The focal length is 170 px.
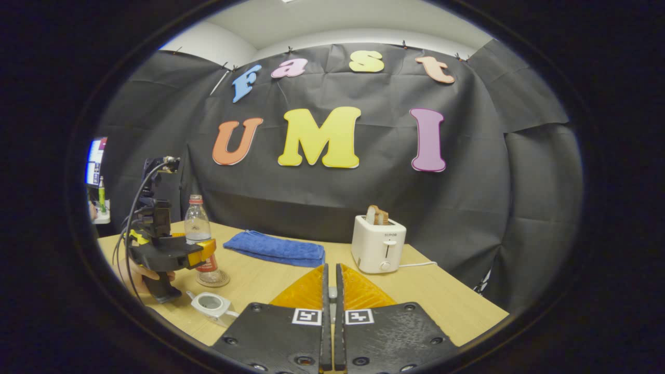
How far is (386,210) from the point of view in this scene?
62.3 cm

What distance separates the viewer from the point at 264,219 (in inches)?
27.36

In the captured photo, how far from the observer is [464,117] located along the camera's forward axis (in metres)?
0.501

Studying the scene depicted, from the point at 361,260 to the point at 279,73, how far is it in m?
1.208

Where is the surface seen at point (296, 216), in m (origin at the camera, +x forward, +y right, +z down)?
(0.678, -0.155, 0.126)

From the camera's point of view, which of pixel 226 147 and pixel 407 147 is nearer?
pixel 407 147

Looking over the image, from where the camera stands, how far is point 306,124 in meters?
0.700

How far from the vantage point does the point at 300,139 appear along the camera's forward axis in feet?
2.297

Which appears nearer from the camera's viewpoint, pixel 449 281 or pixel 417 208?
pixel 449 281

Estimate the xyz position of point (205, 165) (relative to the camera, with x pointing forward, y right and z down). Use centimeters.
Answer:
(74.4, -74.0, -15.6)

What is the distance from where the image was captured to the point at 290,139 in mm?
708

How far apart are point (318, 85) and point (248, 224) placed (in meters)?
0.870

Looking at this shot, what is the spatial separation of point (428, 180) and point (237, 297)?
72.2 cm

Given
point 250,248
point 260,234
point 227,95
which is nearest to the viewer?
point 250,248

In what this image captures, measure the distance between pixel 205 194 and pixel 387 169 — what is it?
952 millimetres

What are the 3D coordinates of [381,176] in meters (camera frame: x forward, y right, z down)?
(0.613, 0.178, -0.055)

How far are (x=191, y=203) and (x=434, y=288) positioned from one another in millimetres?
607

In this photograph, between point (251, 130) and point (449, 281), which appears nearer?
point (449, 281)

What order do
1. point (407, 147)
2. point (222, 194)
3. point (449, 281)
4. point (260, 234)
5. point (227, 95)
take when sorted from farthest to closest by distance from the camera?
point (227, 95), point (222, 194), point (260, 234), point (407, 147), point (449, 281)

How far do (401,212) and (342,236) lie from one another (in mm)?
266

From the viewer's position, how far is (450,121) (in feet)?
1.703

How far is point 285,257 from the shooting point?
467 millimetres

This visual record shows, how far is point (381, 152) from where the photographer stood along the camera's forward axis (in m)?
0.616
